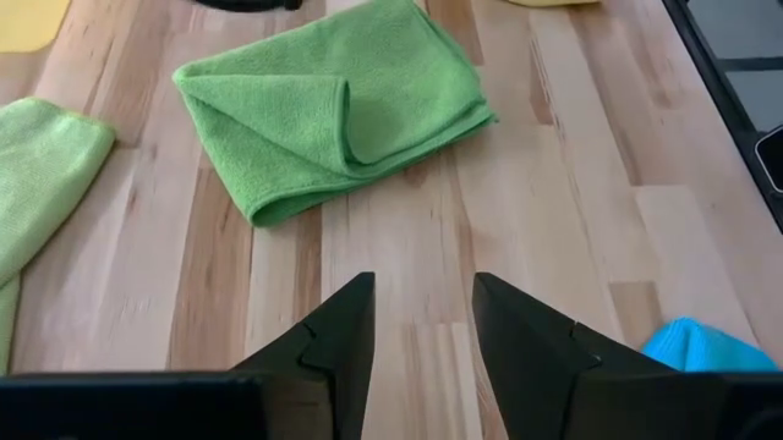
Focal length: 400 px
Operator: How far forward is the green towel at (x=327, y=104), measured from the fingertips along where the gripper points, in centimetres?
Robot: 16
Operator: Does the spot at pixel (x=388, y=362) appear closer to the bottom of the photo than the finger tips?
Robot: yes
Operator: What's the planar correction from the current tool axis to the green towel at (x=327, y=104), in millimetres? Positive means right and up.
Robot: -53, 41
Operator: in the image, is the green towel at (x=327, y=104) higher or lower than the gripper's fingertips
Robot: higher
